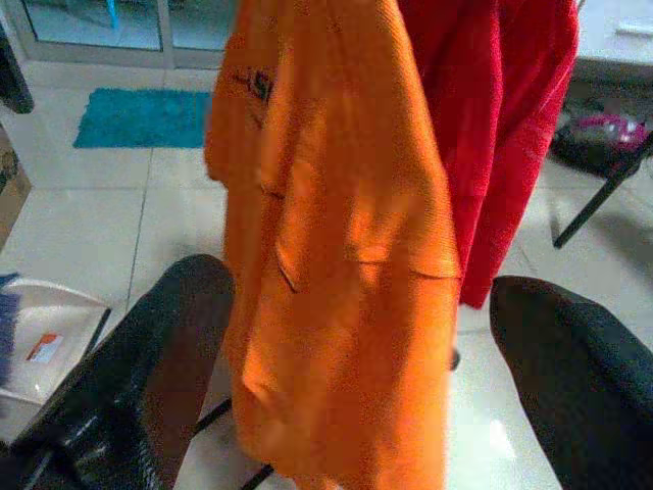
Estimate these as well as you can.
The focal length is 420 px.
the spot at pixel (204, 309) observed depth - 3 in
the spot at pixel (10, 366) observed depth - 30 in
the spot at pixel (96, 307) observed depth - 34 in
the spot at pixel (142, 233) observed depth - 39 in
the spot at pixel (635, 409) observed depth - 2 in
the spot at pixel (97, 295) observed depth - 35 in
